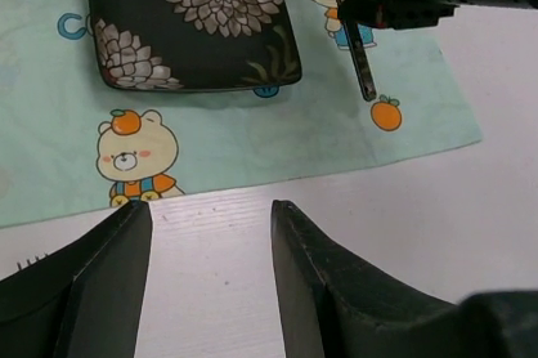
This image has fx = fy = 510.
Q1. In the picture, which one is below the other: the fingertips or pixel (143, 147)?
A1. the fingertips

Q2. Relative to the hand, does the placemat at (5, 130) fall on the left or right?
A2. left

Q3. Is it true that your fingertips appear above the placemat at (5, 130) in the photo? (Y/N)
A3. N

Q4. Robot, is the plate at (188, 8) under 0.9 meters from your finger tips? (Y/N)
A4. Y

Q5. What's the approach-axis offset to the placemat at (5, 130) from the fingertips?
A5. 0.193 meters

